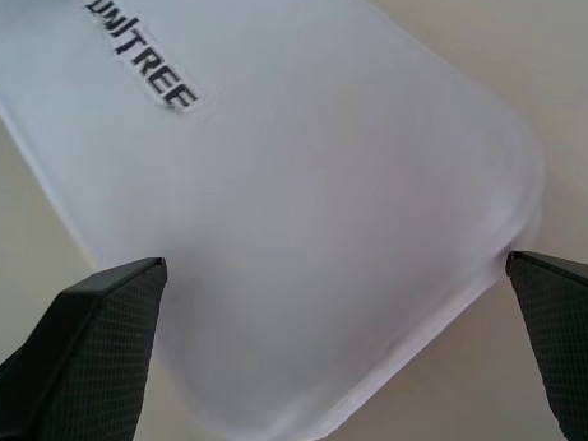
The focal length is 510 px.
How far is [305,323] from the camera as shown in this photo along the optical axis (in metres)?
0.098

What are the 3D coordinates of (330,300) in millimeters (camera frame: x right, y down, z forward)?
(7, 16, 98)

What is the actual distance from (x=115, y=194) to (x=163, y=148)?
0.017m

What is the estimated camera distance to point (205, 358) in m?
0.103

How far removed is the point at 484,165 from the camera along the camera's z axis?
0.326 feet

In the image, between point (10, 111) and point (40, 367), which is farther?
point (10, 111)

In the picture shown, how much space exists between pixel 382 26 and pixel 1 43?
12.2 cm

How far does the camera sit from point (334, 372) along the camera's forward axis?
3.72 inches

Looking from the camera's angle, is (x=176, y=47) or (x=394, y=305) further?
(x=176, y=47)

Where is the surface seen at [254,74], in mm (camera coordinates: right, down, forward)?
(-10, -36, 124)

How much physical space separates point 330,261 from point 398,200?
1.8cm

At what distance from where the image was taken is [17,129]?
0.144 m

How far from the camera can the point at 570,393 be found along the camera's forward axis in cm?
7.9

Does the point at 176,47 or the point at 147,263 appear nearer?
the point at 147,263

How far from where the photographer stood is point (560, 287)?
0.268ft

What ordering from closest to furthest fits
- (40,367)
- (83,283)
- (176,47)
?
(40,367) → (83,283) → (176,47)

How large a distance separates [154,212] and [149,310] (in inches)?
1.24

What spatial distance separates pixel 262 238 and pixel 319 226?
12 millimetres

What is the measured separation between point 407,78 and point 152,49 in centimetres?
7.1

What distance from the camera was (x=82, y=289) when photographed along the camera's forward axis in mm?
77

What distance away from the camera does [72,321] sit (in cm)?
6.8

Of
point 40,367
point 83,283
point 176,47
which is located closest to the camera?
point 40,367

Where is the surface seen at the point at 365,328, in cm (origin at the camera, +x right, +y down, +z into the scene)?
(1.4, 2.1, 9.6)
